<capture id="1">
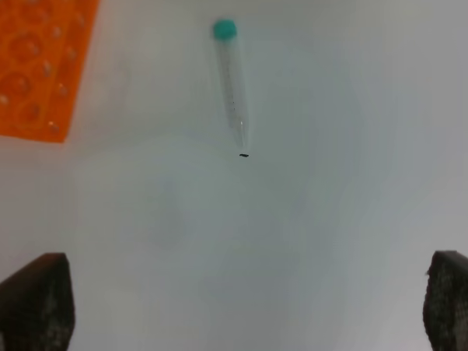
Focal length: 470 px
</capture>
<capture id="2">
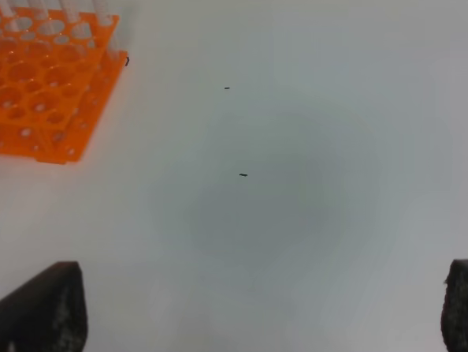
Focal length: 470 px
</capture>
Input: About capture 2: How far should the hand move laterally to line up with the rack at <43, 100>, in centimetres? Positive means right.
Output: -20
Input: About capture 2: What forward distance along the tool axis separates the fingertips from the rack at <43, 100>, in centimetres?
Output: 35
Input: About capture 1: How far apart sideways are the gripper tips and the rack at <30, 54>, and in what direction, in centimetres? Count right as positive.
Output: -17
